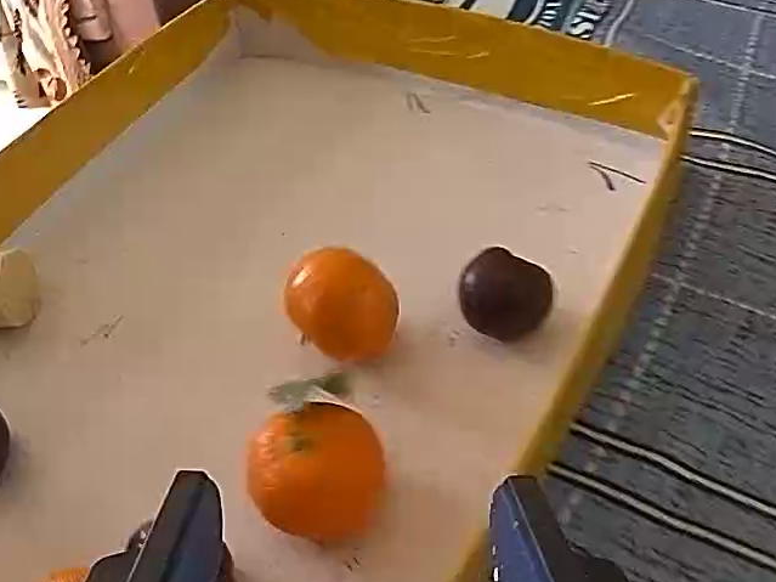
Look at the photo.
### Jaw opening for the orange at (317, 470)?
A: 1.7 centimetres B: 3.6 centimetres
B

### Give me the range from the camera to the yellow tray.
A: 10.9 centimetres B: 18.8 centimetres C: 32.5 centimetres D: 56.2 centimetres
C

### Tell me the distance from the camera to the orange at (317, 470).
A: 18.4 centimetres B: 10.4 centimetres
A

